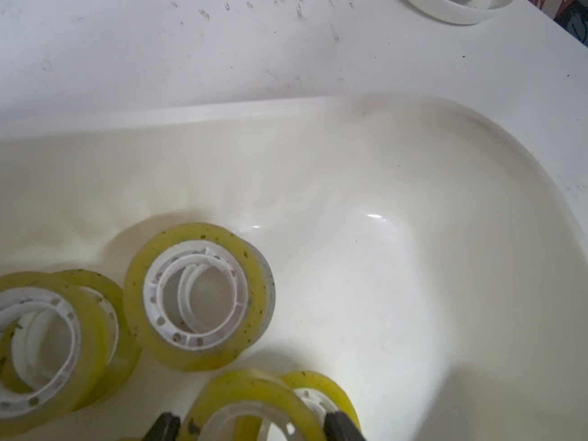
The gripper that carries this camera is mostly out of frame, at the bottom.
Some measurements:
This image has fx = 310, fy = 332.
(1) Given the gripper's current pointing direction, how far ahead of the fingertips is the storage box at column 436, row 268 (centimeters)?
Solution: 7.8 centimeters
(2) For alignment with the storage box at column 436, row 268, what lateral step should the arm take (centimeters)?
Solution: right: 9.7 centimeters
